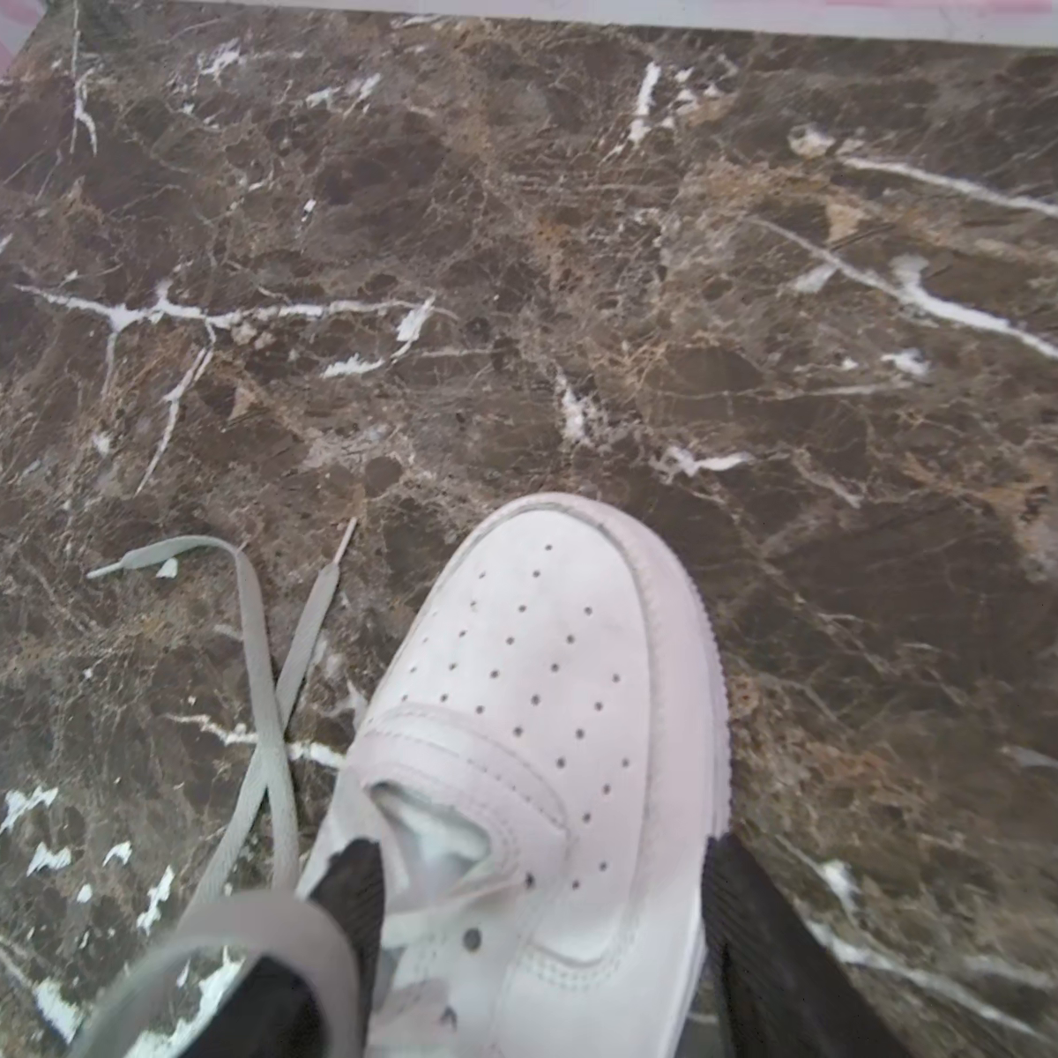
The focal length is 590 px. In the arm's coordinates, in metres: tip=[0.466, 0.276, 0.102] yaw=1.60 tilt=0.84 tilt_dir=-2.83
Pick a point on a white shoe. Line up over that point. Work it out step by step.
White shoe: at (535, 787)
Spot straight below the gripper: (583, 839)
Gap right in the image ≈ -0.009 m
Gap up in the image ≈ 0.010 m
Image right, in the arm's axes = (cos(yaw), sin(yaw)) = (cos(1.60), sin(1.60)) = (-0.029, 1.000)
Image up, in the arm's axes = (-sin(yaw), cos(yaw)) = (-1.000, -0.029)
Move = gap right * image right + gap up * image up = -0.009 * (-0.029, 1.000) + 0.010 * (-1.000, -0.029) = (-0.010, -0.009) m
New position = tip + move = (0.466, 0.276) + (-0.010, -0.009) = (0.456, 0.267) m
Length of the move = sqrt((-0.010)^2 + (-0.009)^2) = 0.013 m
Lined up to begin with (within 0.02 m)? 0.013 < 0.02, so yes
